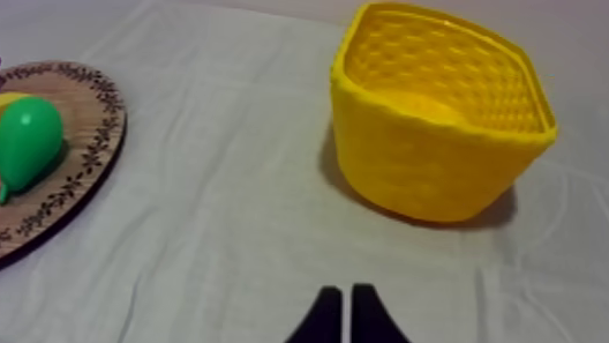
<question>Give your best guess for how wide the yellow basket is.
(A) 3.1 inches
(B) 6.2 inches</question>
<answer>(B)</answer>
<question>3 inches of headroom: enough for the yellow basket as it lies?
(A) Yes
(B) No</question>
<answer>(B)</answer>
